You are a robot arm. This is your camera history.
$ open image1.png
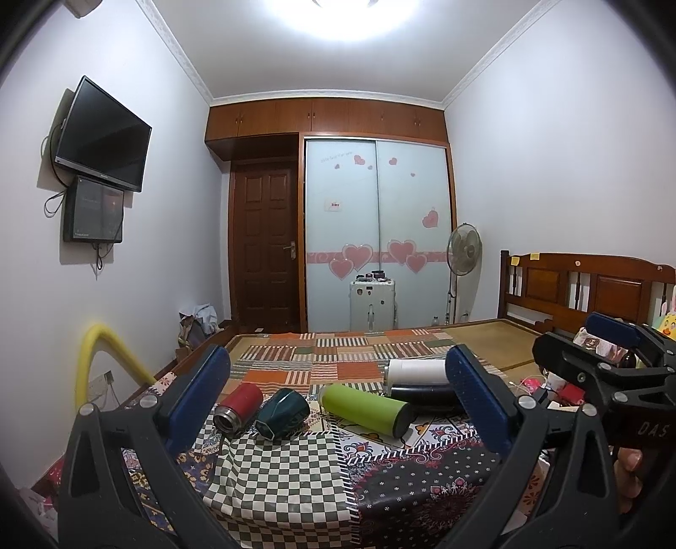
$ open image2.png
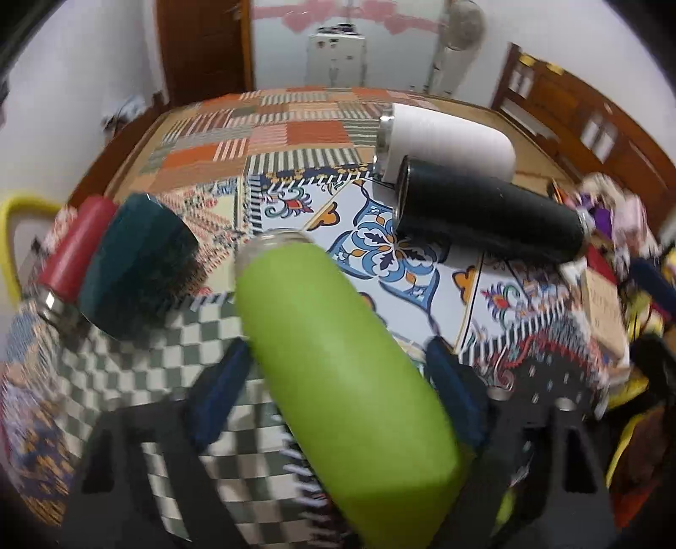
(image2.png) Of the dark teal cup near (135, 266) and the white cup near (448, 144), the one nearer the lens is the dark teal cup.
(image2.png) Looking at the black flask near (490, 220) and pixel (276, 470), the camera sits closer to pixel (276, 470).
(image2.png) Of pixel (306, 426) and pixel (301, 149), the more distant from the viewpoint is pixel (301, 149).
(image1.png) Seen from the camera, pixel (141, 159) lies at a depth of 110.7 cm.
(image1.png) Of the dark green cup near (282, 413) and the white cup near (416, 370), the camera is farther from the white cup.
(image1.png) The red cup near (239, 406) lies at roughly 39.0 cm from the camera.
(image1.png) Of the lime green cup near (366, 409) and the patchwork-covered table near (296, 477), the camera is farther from the lime green cup.
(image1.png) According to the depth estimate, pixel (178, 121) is 158.5 cm from the camera.
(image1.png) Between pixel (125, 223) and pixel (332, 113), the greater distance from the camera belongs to pixel (332, 113).
